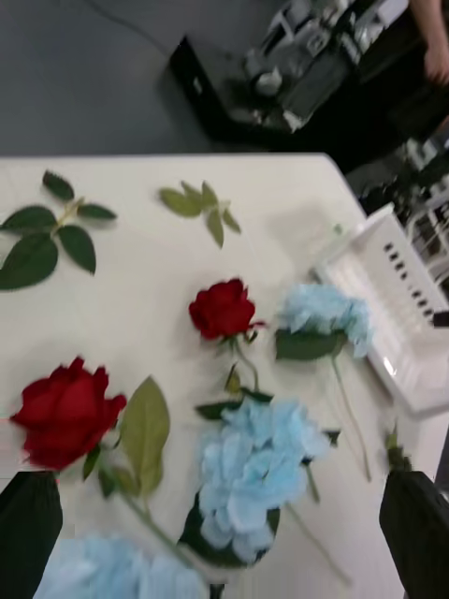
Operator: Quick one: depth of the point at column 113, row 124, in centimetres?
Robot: Roughly 164.8 cm.
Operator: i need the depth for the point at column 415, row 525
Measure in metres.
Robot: Roughly 0.089 m.
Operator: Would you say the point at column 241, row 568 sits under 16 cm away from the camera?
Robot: Nope.
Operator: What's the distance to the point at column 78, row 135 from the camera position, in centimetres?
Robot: Roughly 149.3 cm.
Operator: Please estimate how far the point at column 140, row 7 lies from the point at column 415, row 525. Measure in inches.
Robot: Roughly 112.3 in.
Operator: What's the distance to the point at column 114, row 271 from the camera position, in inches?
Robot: Roughly 16.4 in.
